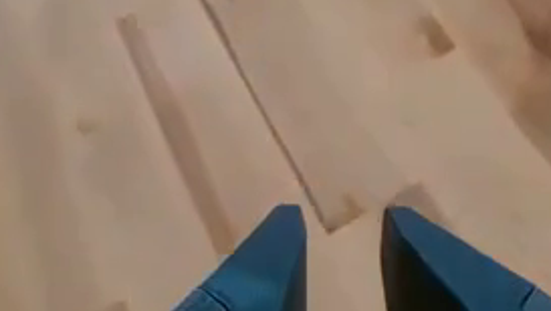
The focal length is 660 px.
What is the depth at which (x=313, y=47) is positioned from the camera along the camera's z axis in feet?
0.99

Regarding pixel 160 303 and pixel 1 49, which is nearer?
pixel 160 303

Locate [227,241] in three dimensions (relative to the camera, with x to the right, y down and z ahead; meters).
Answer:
(-0.020, 0.035, 0.277)

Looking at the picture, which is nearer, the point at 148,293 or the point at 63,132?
the point at 148,293

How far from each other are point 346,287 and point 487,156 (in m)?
0.08

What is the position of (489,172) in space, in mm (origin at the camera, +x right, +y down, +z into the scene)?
(84, 7, 256)

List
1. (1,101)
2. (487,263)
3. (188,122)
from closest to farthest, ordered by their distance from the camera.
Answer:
(487,263) → (188,122) → (1,101)

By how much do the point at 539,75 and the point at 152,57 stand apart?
7.03 inches

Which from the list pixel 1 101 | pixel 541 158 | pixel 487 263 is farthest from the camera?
pixel 1 101

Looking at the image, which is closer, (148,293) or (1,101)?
(148,293)

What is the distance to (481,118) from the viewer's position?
26.6 centimetres

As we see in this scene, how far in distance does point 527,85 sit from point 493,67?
0.053 feet

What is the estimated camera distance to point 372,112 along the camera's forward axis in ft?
0.92

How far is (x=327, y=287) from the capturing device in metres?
0.26

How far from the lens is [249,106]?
0.30 m

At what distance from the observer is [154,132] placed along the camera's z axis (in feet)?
1.01

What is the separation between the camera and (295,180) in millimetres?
278

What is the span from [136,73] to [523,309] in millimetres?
274

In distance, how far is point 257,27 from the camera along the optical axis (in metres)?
0.31

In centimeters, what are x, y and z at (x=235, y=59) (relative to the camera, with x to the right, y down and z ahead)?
(-1.9, -4.5, 31.0)

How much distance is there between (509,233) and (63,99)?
217 millimetres

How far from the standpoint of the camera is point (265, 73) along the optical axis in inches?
11.90

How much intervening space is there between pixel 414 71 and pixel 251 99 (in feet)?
0.24
